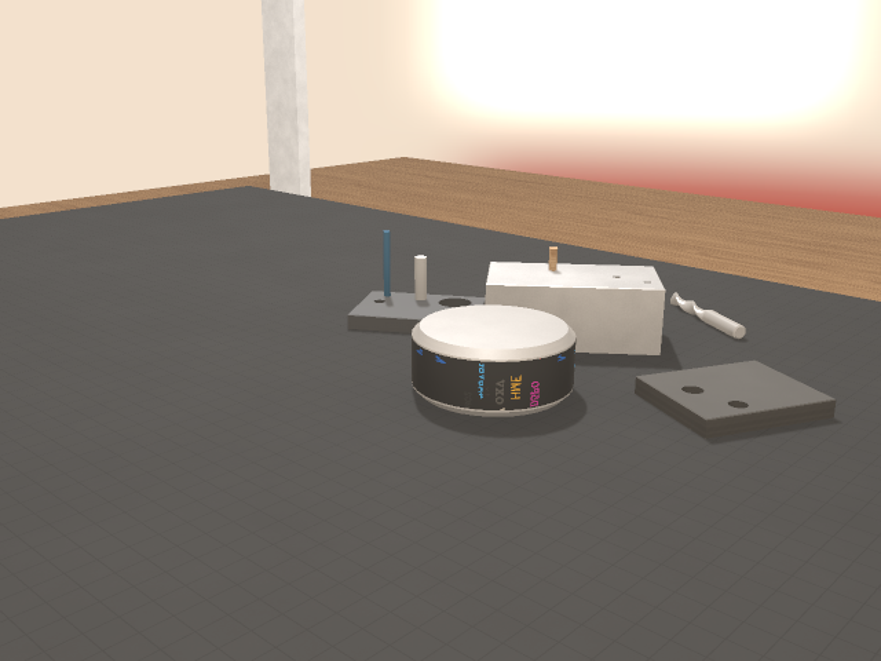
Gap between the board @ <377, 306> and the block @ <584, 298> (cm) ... 0.5
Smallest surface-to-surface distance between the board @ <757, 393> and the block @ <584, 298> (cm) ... 4.8
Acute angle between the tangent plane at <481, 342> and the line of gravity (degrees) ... 89
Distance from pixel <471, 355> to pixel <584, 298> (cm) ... 12.1
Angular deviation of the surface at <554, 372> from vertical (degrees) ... 0
